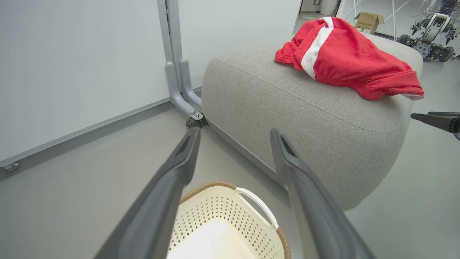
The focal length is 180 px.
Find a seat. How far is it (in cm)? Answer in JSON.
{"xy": [287, 108], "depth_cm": 40.0}
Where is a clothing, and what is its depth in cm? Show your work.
Position in the image: (345, 57)
Edges: (295, 34), (423, 95)
Apparent size = √((423 - 295)² + (95 - 34)²) = 142 px
Physical size ≈ 29.9 cm
Depth = focal length × physical size / apparent size = 180 × 29.9 / 142 = 37.9 cm
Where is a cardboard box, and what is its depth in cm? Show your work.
Position in the image: (368, 22)
Edges: (357, 20), (379, 25)
Apparent size = √((379 - 357)² + (25 - 20)²) = 23 px
Physical size ≈ 34.7 cm
Depth = focal length × physical size / apparent size = 180 × 34.7 / 23 = 271.6 cm
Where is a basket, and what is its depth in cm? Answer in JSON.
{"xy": [215, 212], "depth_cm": 46.0}
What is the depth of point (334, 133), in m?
0.348
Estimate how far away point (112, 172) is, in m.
0.573
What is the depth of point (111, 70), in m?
0.588
